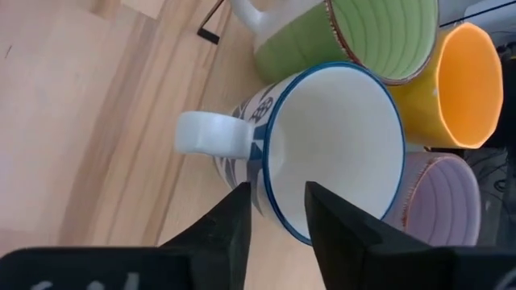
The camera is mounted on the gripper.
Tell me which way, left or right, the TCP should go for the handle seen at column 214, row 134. left
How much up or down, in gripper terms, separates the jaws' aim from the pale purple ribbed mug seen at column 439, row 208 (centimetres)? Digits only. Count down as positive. 4.6
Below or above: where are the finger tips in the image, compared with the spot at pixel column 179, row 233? above
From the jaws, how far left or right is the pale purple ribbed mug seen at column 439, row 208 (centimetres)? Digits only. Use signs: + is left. -11.5
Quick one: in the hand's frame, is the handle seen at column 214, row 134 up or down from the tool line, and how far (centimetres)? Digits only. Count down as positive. -2.4
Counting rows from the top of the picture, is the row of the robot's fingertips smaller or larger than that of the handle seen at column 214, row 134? larger
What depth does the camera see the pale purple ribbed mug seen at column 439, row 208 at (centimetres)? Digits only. 17.8
